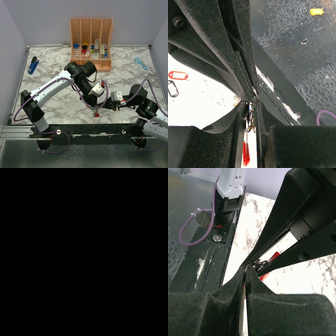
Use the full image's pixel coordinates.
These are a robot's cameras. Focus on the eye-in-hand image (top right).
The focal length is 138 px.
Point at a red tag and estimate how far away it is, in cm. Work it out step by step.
Location: (177, 75)
Edges: (168, 74), (188, 76)
Span in the image = sqrt((188 - 168)**2 + (76 - 74)**2) = 20 px
Actual span ~ 5.0 cm
Depth = focal length * actual span / span in the image = 138 * 5.0 / 20 = 34.5 cm
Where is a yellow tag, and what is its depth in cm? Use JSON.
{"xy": [316, 11], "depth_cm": 48.0}
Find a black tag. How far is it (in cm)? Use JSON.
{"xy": [171, 88], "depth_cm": 35.2}
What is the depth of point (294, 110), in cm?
40.6
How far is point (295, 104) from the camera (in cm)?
41.0
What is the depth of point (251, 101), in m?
0.134
